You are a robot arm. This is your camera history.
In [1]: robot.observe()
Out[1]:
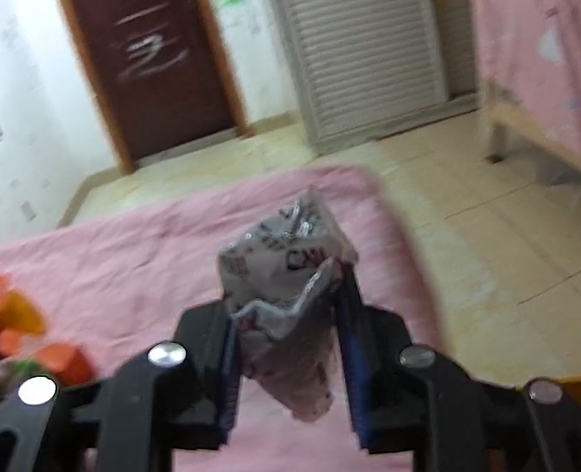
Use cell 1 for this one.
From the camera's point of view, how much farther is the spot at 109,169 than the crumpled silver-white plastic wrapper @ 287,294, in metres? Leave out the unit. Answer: 2.5
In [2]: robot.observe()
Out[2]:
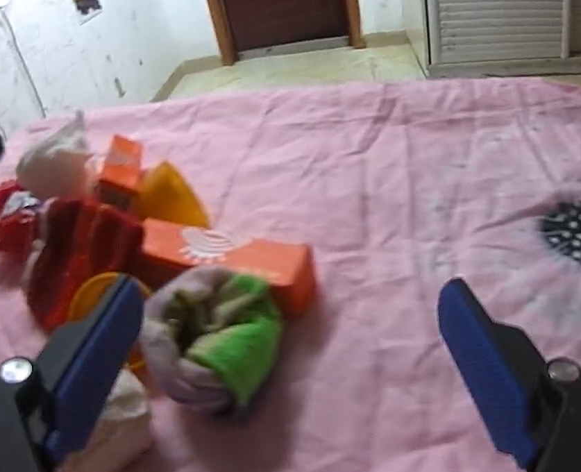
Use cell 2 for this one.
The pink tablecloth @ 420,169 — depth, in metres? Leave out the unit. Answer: 0.2
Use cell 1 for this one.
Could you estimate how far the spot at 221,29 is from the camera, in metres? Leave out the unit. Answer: 2.3
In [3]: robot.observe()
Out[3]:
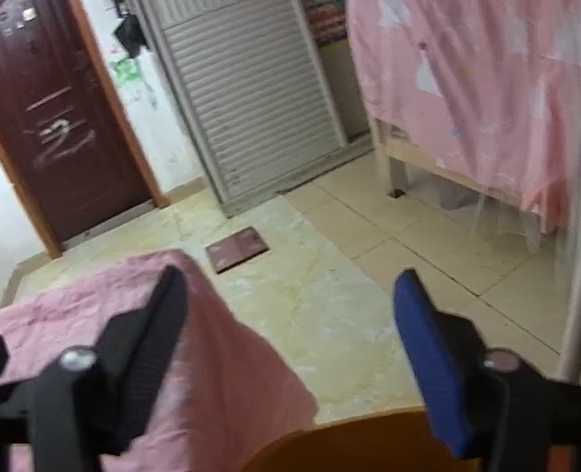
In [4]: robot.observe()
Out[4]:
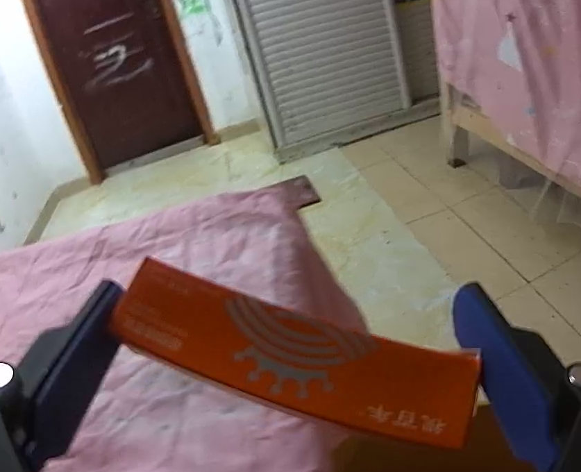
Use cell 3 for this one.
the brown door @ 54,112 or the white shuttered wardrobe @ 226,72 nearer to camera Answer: white shuttered wardrobe
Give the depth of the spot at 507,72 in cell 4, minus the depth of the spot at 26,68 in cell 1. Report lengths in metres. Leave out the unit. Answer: -0.9
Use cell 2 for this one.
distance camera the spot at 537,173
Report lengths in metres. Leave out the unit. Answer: 0.2
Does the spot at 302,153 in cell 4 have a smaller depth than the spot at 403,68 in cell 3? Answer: No
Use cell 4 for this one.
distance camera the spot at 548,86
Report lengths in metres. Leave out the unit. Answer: 1.0
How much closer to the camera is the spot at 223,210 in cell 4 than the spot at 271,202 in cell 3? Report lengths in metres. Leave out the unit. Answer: 1.9
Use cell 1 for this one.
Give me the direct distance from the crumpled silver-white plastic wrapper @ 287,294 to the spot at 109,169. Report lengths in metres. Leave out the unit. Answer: 2.9
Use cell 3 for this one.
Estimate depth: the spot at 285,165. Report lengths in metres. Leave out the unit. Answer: 2.3
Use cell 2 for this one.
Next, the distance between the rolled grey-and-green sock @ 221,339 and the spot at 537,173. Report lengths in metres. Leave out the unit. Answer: 0.2
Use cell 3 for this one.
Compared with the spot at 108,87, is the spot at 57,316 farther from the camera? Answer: No
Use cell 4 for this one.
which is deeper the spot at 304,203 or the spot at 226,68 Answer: spot at 226,68
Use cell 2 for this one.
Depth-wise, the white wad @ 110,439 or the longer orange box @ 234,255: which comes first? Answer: white wad
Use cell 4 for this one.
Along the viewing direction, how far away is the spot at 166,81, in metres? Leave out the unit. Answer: 2.5
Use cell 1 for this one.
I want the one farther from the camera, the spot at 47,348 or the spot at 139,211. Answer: spot at 139,211
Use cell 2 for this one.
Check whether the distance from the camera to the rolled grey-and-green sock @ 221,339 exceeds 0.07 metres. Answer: Yes
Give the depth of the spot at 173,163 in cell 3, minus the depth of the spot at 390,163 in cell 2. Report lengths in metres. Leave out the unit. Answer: 2.4
